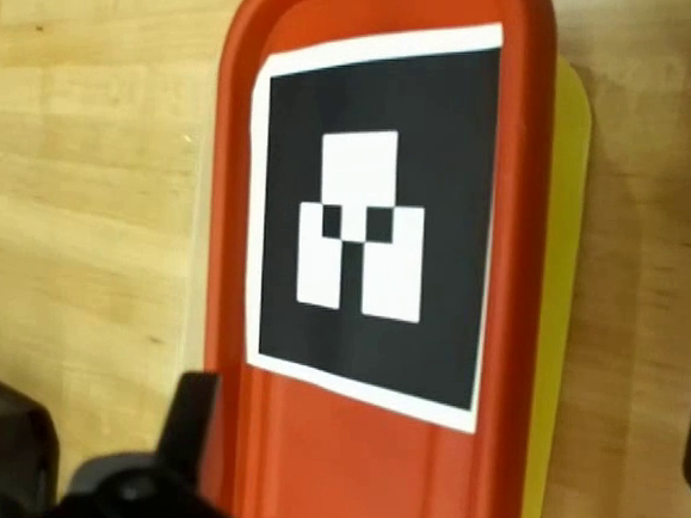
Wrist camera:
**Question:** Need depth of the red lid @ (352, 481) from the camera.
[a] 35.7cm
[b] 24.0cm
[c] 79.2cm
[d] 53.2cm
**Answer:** [b] 24.0cm

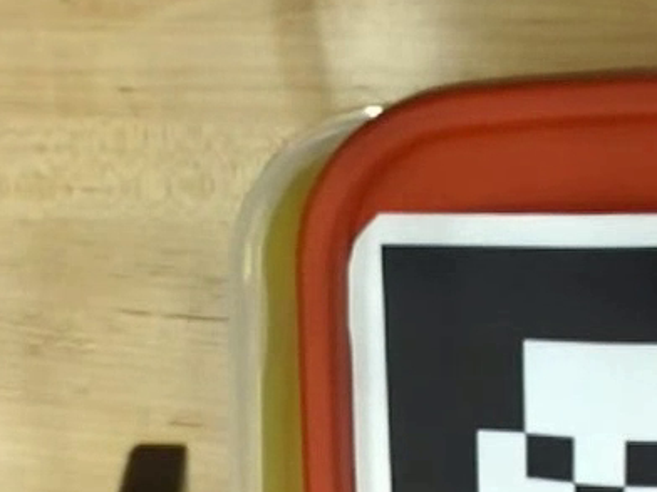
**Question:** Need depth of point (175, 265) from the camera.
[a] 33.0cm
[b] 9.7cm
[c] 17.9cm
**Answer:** [a] 33.0cm

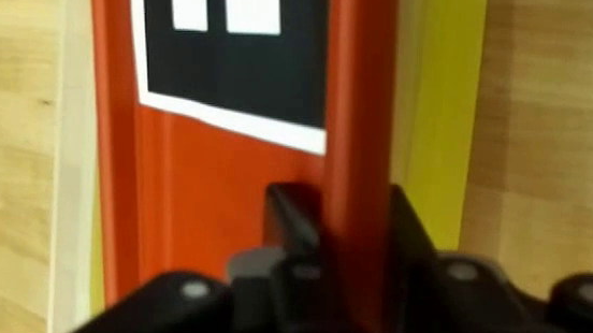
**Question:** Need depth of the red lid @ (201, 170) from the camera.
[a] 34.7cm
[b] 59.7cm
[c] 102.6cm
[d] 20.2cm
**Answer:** [d] 20.2cm

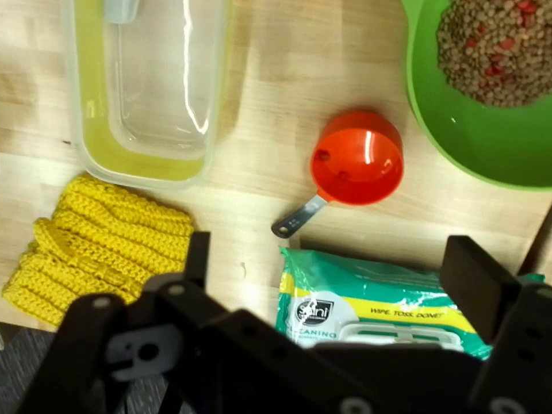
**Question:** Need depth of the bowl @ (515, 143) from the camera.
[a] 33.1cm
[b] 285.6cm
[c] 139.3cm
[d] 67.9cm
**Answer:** [a] 33.1cm

